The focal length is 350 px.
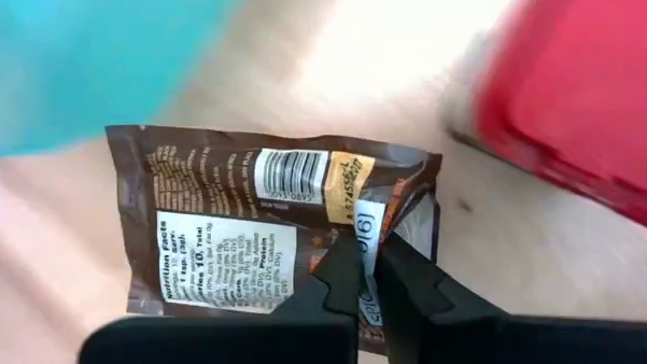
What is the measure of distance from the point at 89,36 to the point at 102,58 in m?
0.013

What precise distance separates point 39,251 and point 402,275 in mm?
233

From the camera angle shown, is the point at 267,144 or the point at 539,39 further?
the point at 267,144

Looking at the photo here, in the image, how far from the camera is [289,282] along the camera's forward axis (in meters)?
0.124

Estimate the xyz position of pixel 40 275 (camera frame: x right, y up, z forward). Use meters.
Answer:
(-0.172, -0.056, 0.215)

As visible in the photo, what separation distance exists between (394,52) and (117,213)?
0.544 ft

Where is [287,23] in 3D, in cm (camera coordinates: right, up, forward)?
(-1.5, 6.9, 15.2)

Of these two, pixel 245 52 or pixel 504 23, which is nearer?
pixel 504 23

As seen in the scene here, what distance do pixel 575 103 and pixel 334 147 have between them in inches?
2.51

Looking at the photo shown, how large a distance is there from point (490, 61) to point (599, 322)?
0.122m

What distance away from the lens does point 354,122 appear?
0.152m

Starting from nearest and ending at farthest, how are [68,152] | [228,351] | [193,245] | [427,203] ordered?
[228,351] < [427,203] < [193,245] < [68,152]

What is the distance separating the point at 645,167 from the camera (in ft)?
0.190

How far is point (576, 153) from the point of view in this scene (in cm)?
6.1

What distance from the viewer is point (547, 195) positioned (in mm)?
136

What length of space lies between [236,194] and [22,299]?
200 millimetres

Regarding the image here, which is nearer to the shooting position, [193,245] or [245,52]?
[193,245]

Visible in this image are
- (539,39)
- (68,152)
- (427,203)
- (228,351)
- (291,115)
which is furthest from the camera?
(68,152)

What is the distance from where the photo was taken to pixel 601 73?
0.058 m

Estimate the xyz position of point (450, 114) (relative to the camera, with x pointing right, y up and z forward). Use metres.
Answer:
(0.052, 0.027, 0.141)

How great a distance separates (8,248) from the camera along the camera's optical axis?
218 mm

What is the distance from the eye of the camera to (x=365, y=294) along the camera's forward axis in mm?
97

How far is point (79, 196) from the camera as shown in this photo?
19.8cm
